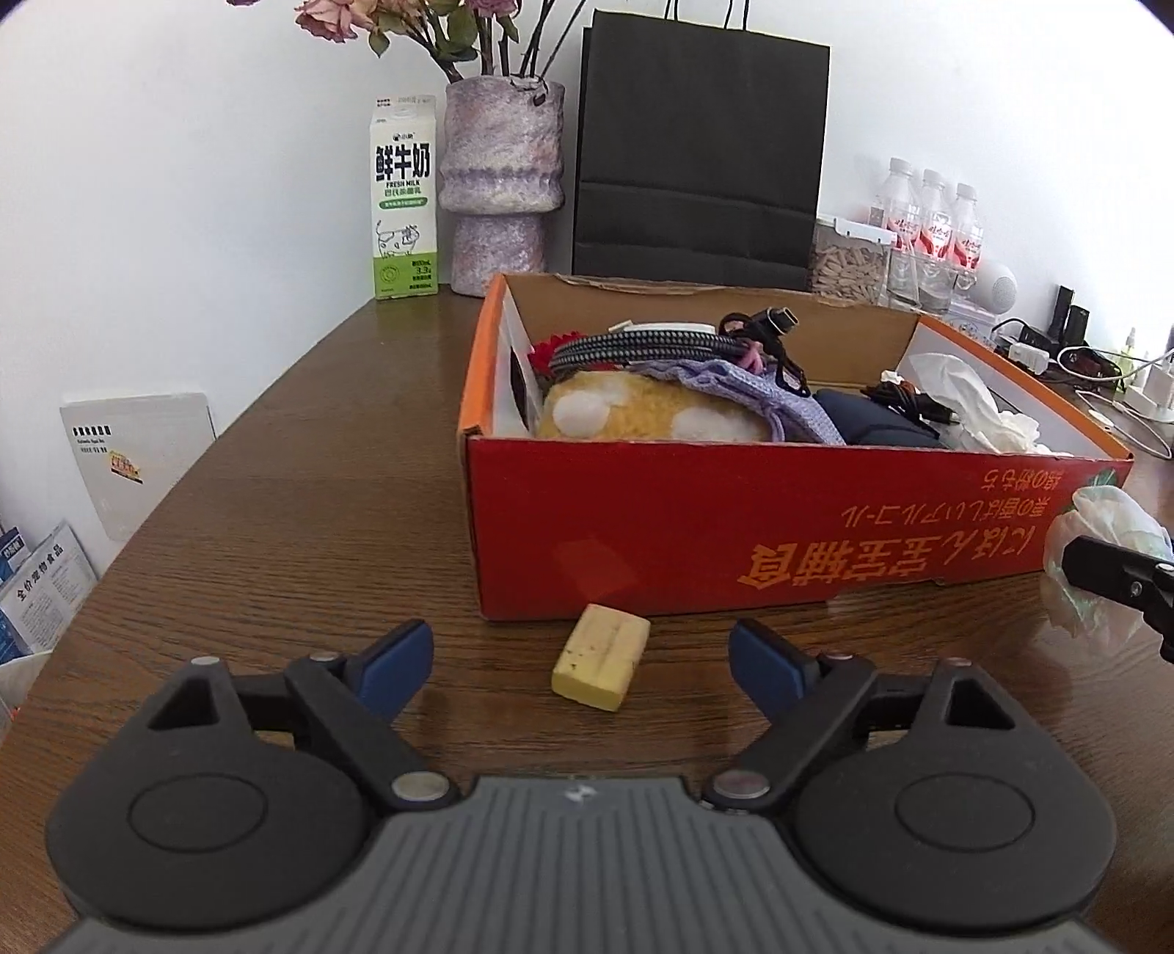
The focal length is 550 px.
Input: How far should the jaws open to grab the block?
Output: 2.2 centimeters
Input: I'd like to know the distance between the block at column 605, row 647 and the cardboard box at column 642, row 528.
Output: 3.8 centimeters
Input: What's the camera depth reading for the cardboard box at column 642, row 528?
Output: 16.0 centimeters
